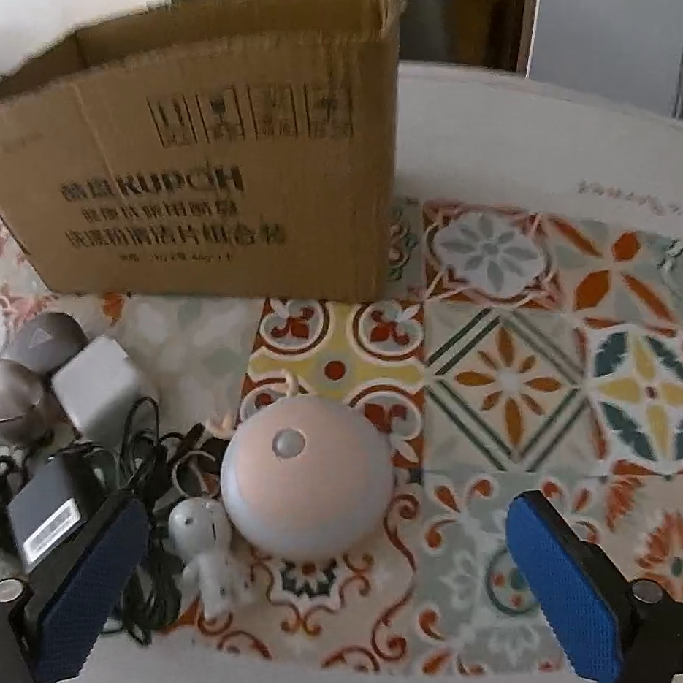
If the robot picked up the small white figurine at (x=199, y=524), which horizontal direction would it need to carry it to reach the round pink speaker at (x=308, y=464)?
Answer:
right
From what you can see, is the round pink speaker at (x=308, y=464) too wide to fit between fingers opened to 0.03 m? (Y/N)
Answer:
Y
Within the camera frame, is the cardboard box at (x=210, y=145) situated up or down from the small white figurine at (x=199, y=524)?
Answer:
up
In screen terms, is the round pink speaker at (x=308, y=464) up or down from the cardboard box at (x=210, y=145)?
Answer:
down
